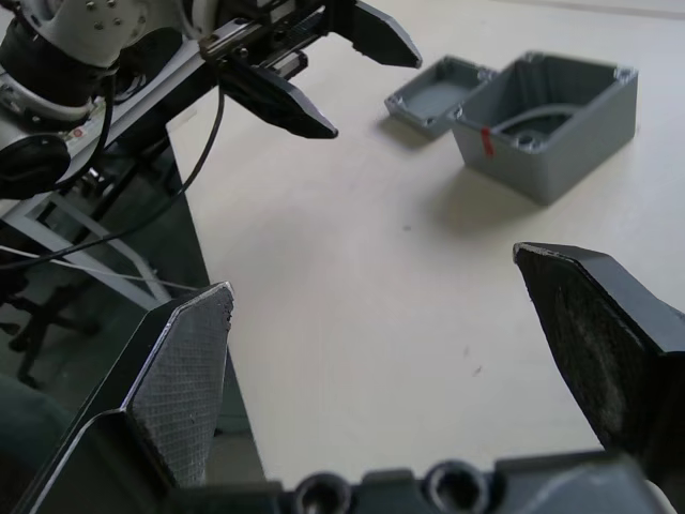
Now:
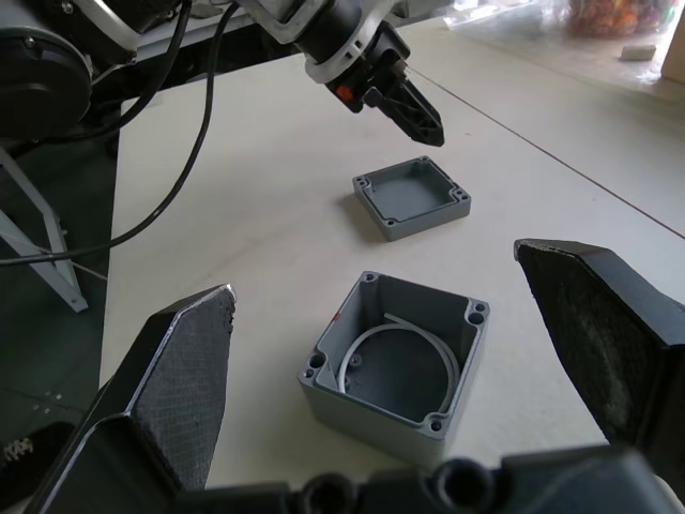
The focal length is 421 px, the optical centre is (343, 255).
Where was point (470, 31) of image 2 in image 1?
out of view
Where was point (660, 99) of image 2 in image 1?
out of view
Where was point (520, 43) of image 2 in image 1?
out of view
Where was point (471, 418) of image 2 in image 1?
hidden
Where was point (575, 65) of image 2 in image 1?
out of view
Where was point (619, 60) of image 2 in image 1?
out of view
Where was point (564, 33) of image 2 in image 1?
out of view
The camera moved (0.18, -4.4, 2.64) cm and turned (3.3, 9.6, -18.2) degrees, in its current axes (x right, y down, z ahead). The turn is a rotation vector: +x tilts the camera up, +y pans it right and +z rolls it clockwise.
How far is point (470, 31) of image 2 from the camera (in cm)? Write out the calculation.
Match in image 1: out of view, so can't triangulate
Depth ≈ 64.8 cm
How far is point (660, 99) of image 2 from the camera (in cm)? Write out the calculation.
Match in image 1: out of view, so can't triangulate
Depth ≈ 43.4 cm
